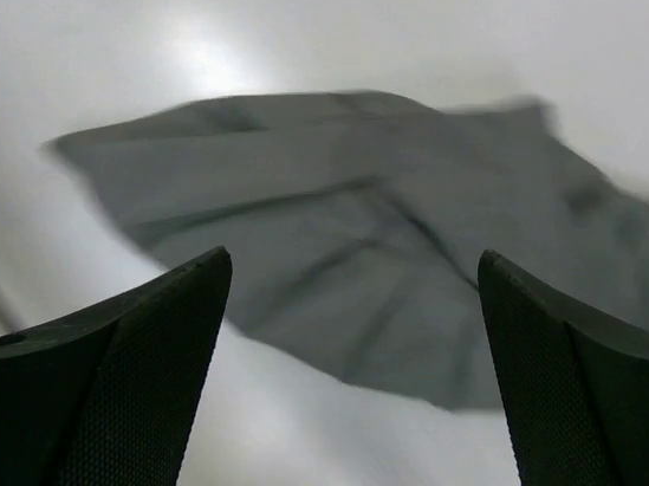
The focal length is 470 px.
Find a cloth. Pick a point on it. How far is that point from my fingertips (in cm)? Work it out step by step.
Where the fingertips would meet: pixel (352, 258), depth: about 14.9 cm
Cloth: pixel (356, 205), depth: about 37.0 cm
Forward = object depth - fingertip depth = 37.0 - 14.9 = 22.1 cm
Right of the fingertips: about -0.6 cm
Down from the fingertips: about -1.4 cm
Total distance = sqrt(forward^2 + right^2 + down^2) = sqrt(22.1^2 + (-0.6)^2 + (-1.4)^2) = 22.2 cm
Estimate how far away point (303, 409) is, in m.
0.38
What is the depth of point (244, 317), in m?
0.37
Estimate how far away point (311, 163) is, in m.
0.35
